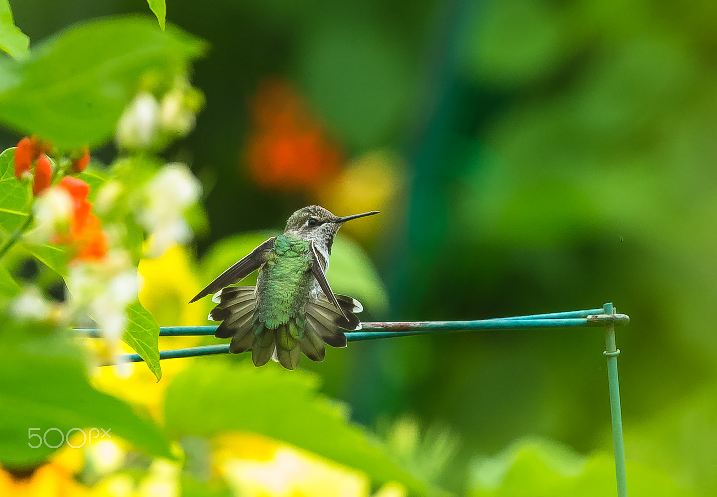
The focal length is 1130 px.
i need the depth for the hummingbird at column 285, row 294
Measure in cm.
From the viewpoint of this photo, the hummingbird at column 285, row 294 is 55.2 cm away.
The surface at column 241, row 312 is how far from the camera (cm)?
In this image, the depth of the surface at column 241, row 312 is roughly 55.8 cm.
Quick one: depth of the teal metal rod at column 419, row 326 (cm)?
The photo places the teal metal rod at column 419, row 326 at a depth of 52.4 cm.
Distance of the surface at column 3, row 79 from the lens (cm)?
Along the camera's viewing axis, the surface at column 3, row 79 is 38.4 cm out.
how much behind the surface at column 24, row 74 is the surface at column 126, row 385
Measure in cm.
The additional distance from the camera to the surface at column 126, row 385, beyond the surface at column 24, row 74, is 43.8 cm.
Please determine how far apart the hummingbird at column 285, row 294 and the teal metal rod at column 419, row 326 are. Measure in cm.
The teal metal rod at column 419, row 326 lies at a distance from the hummingbird at column 285, row 294 of about 7.1 cm.
